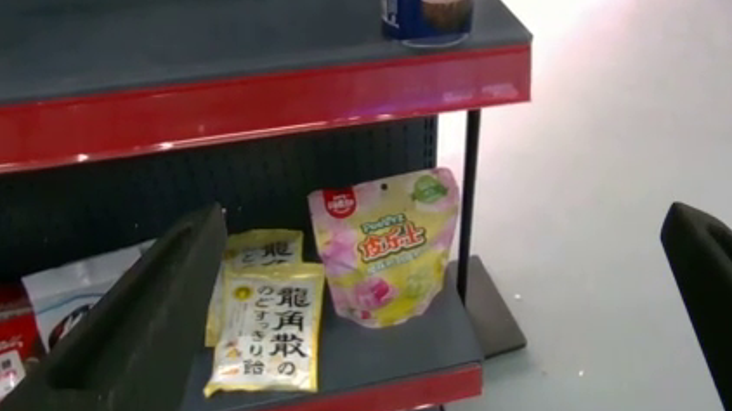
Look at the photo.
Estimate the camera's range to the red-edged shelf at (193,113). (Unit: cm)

It's 38.5 cm away.

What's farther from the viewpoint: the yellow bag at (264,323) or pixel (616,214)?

Pixel (616,214) is farther.

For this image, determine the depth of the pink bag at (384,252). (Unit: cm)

Somewhere near 67.4 cm.

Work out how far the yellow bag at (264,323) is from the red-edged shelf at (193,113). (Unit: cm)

Close to 39.4 cm.

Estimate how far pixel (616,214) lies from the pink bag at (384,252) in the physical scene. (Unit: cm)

About 122.8 cm apart.

